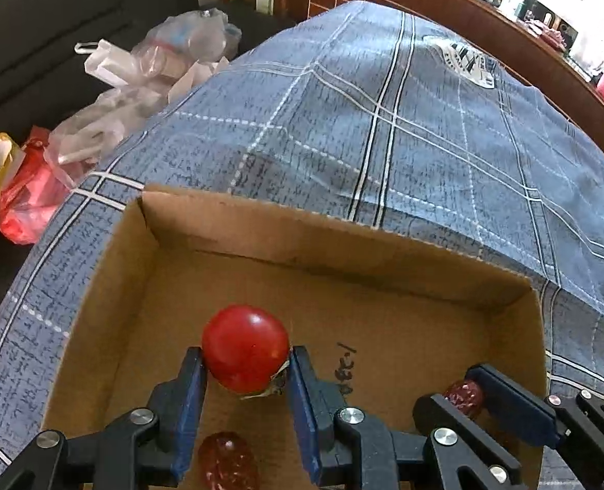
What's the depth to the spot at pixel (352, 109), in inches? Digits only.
8.7
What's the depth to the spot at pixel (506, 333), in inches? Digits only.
5.8
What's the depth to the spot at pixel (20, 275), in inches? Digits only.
4.5
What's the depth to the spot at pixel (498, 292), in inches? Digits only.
5.8
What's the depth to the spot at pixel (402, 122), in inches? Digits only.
9.3
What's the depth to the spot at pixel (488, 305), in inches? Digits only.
6.2
